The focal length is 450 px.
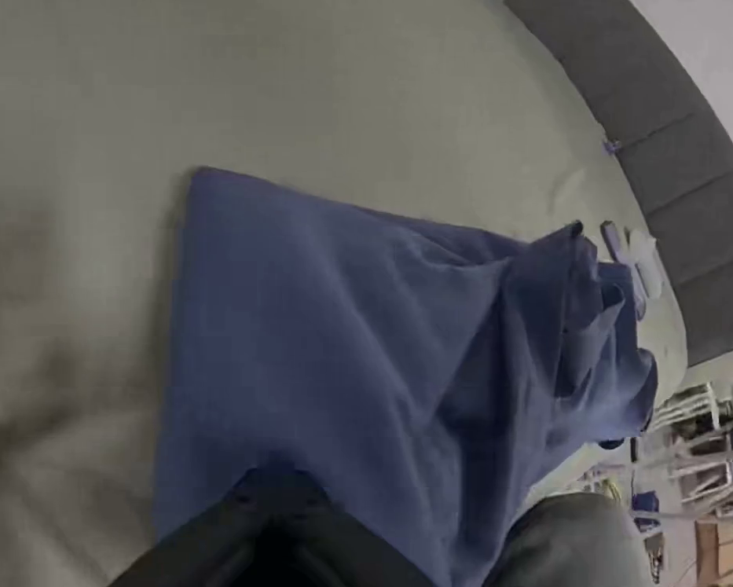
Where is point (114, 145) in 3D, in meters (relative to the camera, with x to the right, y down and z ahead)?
(-0.093, -0.057, 0.143)

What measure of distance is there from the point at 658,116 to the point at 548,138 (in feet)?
1.590

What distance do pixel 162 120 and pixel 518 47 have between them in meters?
0.880

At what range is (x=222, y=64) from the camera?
202 millimetres

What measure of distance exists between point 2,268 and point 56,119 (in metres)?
0.064

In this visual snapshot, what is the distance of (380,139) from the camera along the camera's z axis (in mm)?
275

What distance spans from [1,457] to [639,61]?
4.063 feet

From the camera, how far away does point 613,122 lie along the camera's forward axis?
90.1cm

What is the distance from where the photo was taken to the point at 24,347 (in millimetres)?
102

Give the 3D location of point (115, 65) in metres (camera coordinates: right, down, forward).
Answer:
(-0.105, -0.100, 0.155)

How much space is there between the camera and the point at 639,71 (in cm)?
86.3

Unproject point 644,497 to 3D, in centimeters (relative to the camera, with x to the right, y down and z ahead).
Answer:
(138.3, 96.0, 177.7)

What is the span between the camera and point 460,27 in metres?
0.570

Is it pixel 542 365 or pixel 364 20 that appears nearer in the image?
pixel 542 365

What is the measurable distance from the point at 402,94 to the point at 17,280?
0.300 meters

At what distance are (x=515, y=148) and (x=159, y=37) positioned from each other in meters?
0.402

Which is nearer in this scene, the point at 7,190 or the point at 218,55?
the point at 7,190

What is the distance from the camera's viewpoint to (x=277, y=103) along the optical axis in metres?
0.218

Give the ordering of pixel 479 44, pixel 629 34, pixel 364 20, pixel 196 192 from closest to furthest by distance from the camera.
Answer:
pixel 196 192
pixel 364 20
pixel 479 44
pixel 629 34

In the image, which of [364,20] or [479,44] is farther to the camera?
[479,44]

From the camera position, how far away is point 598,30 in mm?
928

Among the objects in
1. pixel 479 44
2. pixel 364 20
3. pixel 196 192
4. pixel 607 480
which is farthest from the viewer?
pixel 607 480

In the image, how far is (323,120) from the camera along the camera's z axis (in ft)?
0.790
